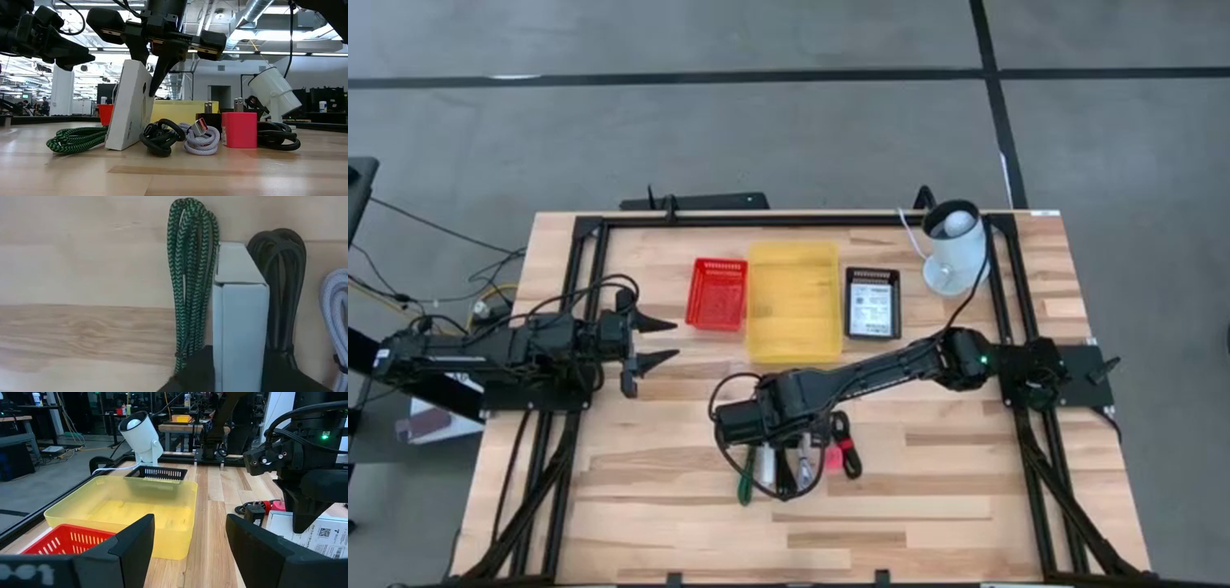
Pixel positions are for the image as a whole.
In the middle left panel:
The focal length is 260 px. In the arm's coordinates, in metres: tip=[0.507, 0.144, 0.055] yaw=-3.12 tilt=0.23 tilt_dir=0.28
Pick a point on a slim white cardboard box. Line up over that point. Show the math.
Slim white cardboard box: pixel (238, 329)
Where the gripper would land: (233, 354)
Gap right in the picture ≈ 0.004 m
Gap up in the picture ≈ 0.027 m
Picture right, in the arm's axes = (cos(yaw), sin(yaw)) = (cos(-3.12), sin(-3.12)) = (-1.000, -0.022)
Picture up, in the arm's axes = (-sin(yaw), cos(yaw)) = (0.022, -1.000)
Move = gap right × picture right + gap up × picture up = 0.004 × (-1.000, -0.022) + 0.027 × (0.022, -1.000) = (-0.003, -0.027) m
New position = tip + move = (0.507, 0.144) + (-0.003, -0.027) = (0.504, 0.117) m
Distance to move = √((-0.003)² + (-0.027)²) = 0.027 m
Lined up before moving (within 0.02 m)? 0.027 ≥ 0.02, so no
